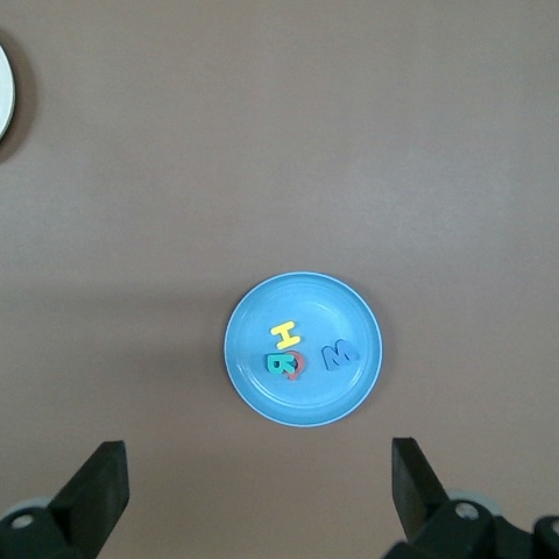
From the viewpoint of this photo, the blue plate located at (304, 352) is 58.1 centimetres away.
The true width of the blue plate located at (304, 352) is 19.6 centimetres.
